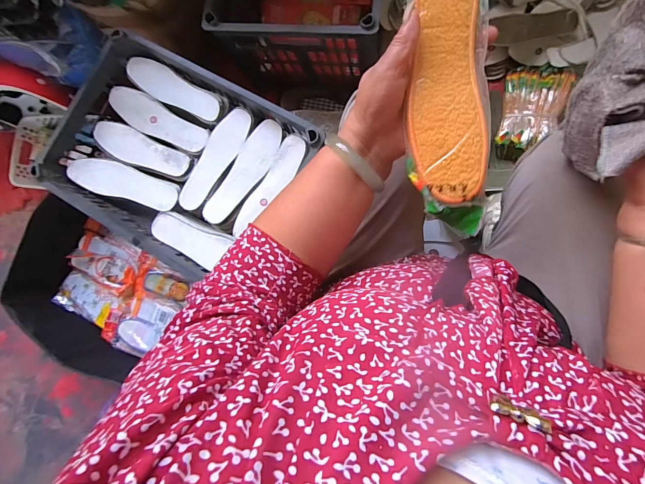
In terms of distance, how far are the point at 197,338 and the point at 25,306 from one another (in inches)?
32.92

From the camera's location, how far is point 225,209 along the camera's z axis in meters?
0.669

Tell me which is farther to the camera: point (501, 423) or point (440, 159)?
point (440, 159)

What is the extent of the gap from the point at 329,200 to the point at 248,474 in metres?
0.209

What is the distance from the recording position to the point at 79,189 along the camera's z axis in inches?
28.71

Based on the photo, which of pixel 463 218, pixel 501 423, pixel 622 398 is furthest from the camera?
pixel 463 218

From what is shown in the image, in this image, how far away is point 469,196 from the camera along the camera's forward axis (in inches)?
11.77

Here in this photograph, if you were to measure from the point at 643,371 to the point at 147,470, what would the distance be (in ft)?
1.168

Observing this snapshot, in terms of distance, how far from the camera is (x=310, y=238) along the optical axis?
304 mm

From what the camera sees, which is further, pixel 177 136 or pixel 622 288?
pixel 177 136

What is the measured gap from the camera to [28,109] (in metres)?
0.977

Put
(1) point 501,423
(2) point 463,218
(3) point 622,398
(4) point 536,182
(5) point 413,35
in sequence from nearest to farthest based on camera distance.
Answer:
(1) point 501,423 < (3) point 622,398 < (5) point 413,35 < (2) point 463,218 < (4) point 536,182

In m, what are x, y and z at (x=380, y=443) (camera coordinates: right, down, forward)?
(0.028, 0.095, 0.162)

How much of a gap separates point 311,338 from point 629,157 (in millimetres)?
265

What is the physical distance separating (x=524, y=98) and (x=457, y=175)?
60.1 centimetres

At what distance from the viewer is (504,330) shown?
0.753 ft

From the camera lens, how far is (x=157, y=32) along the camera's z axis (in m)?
0.740

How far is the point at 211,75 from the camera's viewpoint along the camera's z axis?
24.80 inches

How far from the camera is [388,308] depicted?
0.782 feet

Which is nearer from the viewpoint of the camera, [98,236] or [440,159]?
[440,159]

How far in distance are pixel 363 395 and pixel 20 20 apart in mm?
866

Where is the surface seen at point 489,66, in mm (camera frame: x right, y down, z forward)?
(412, -434, 776)

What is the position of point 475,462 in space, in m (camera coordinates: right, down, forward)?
(0.075, 0.107, 0.163)
